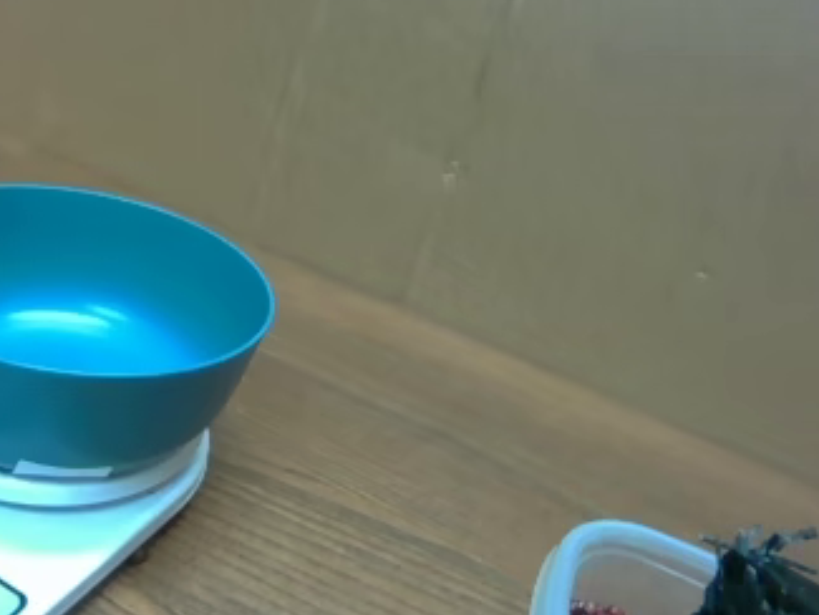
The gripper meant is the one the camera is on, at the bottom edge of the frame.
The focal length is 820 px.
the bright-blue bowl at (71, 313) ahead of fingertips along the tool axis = 0.30 m.
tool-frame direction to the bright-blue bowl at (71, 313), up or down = Down.
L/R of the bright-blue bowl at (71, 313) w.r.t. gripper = Left.
